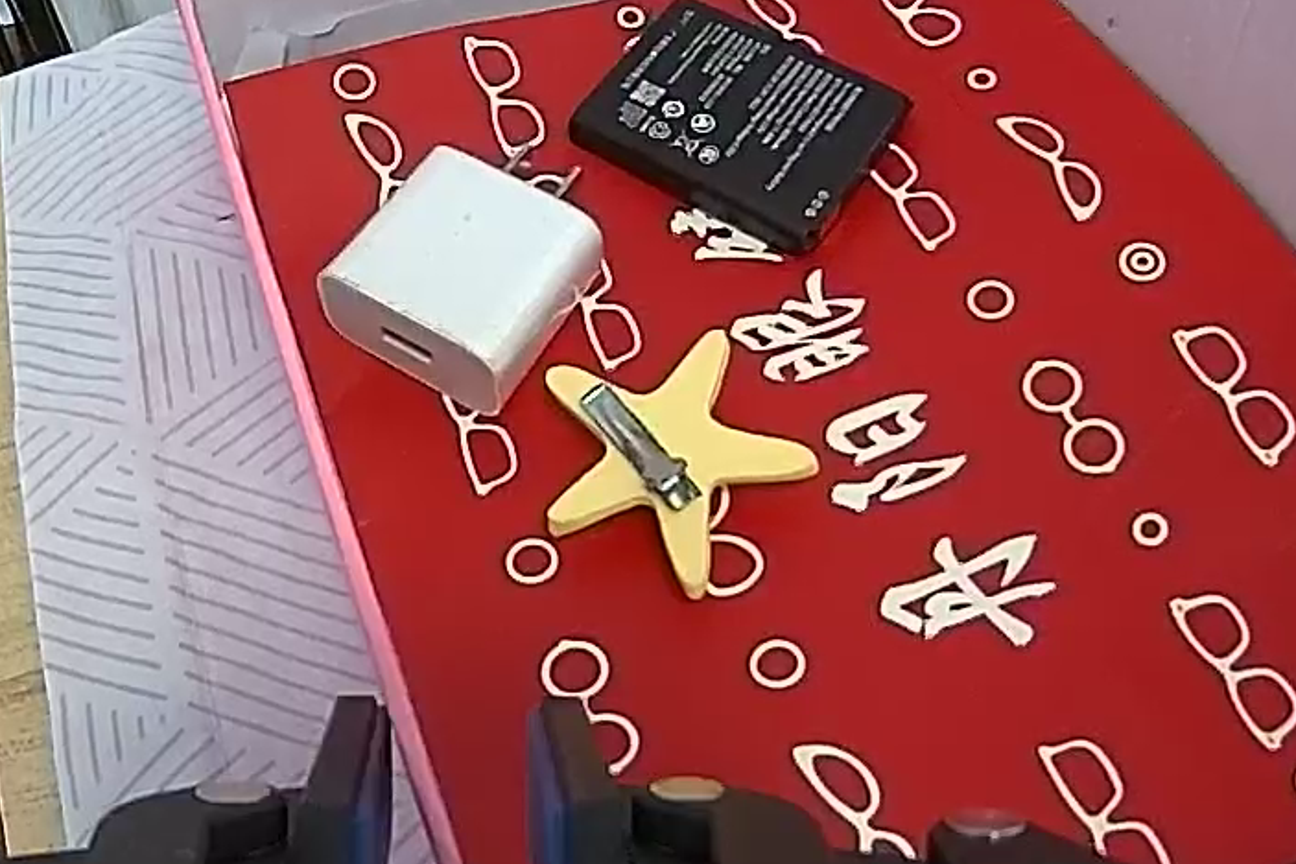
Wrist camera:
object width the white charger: 43 mm.
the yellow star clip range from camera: 252 mm.
